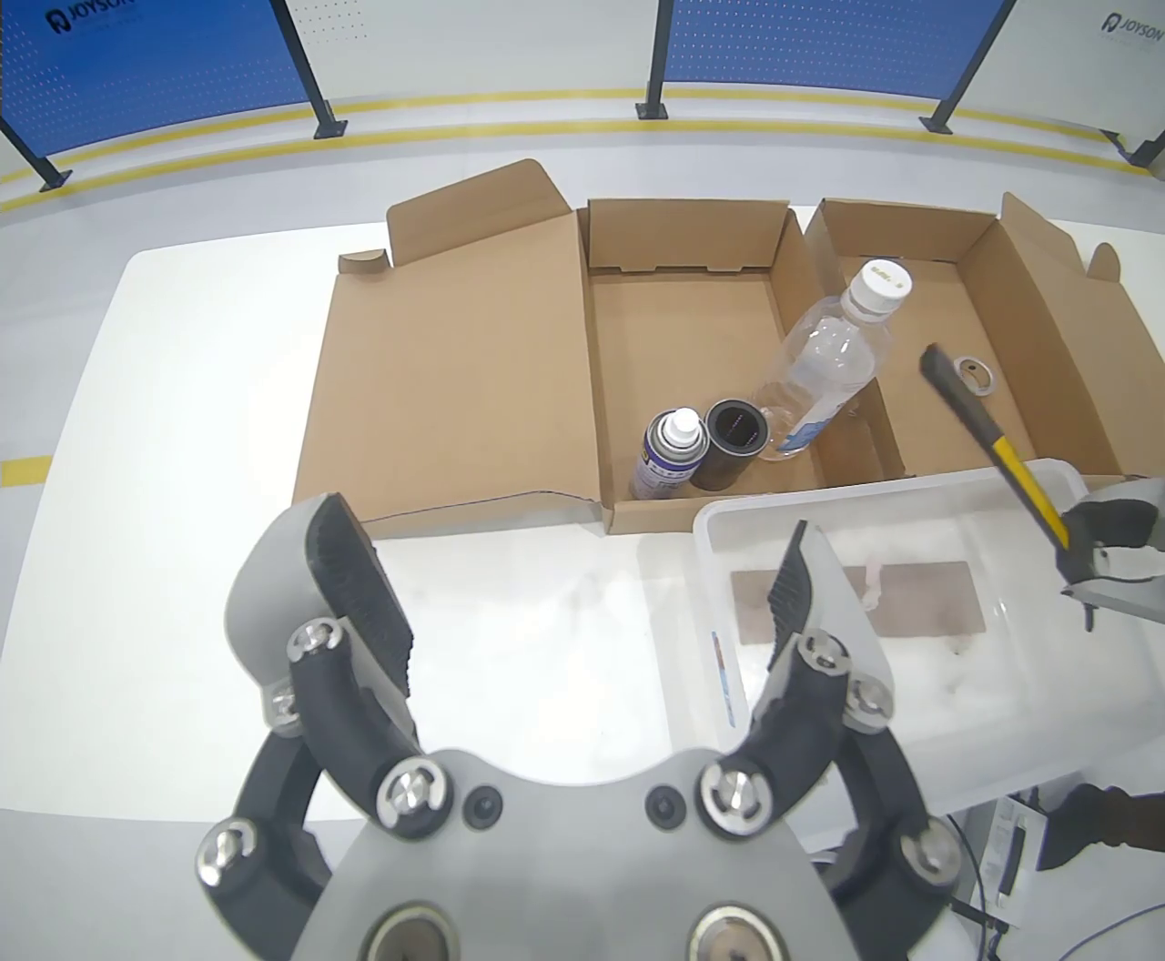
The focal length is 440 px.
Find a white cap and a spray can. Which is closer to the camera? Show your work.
White cap: at (879, 288), depth ≈ 23.5 cm
Spray can: at (677, 435), depth ≈ 28.9 cm
Depths: 23.5 < 28.9
Answer: white cap
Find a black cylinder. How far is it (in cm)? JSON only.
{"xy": [738, 429], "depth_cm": 34.0}
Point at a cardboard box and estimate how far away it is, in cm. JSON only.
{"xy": [491, 379], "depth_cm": 37.5}
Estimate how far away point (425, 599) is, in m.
0.354
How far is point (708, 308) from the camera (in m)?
0.458
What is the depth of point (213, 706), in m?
0.323
